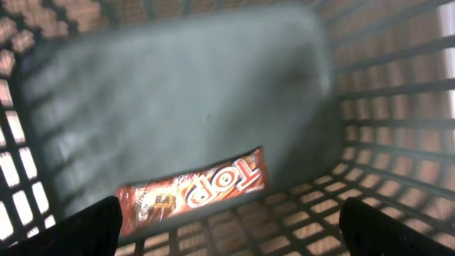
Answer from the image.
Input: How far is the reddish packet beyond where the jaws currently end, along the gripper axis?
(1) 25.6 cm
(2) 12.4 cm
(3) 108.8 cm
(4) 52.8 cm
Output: (2)
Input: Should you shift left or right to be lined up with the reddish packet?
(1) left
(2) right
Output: (1)
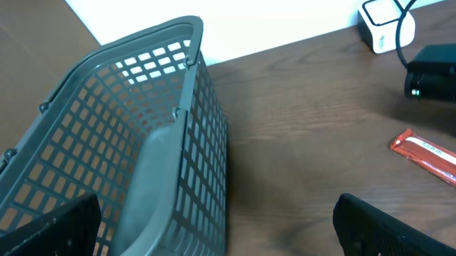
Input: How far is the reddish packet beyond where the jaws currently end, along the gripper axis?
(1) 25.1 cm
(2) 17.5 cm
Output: (1)
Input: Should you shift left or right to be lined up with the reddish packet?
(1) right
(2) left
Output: (1)
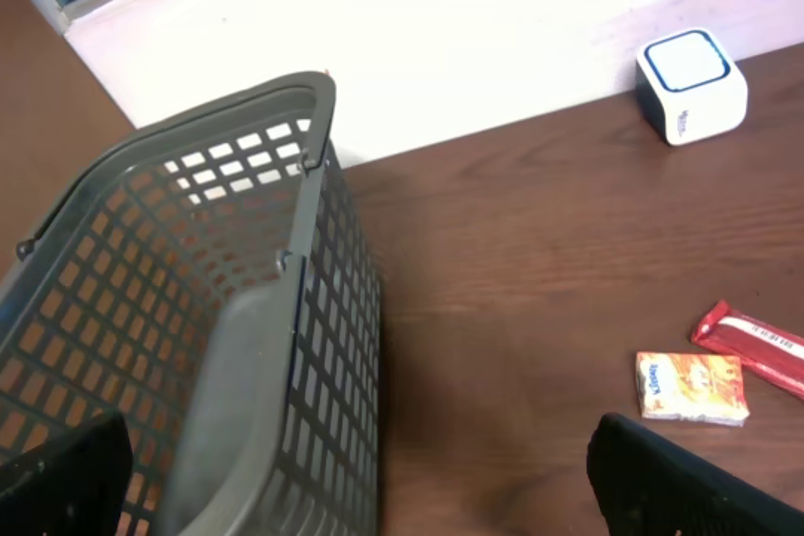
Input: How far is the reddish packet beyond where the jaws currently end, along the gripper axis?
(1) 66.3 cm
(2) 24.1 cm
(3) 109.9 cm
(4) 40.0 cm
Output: (2)
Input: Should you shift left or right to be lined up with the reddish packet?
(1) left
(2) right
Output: (2)
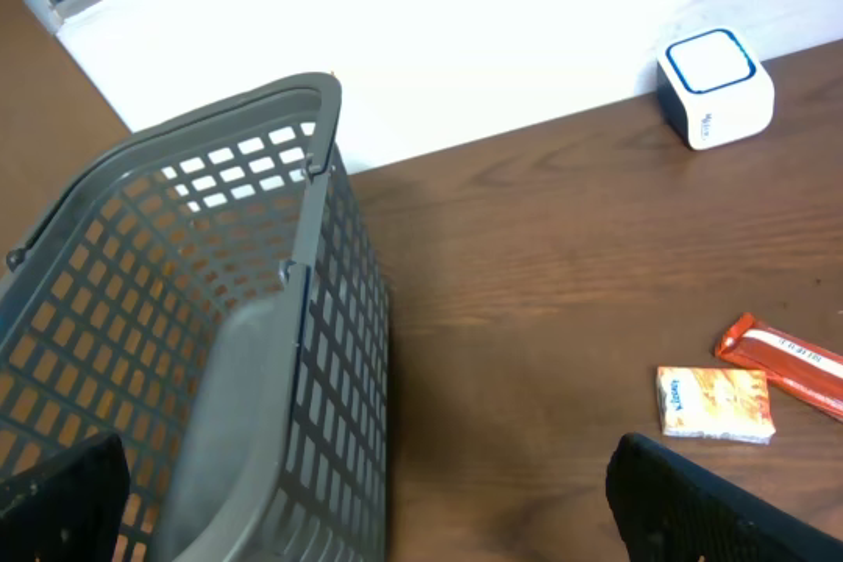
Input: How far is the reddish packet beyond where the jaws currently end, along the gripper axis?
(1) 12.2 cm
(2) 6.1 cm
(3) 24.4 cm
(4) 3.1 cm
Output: (3)
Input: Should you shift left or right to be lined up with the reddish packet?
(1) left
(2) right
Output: (2)
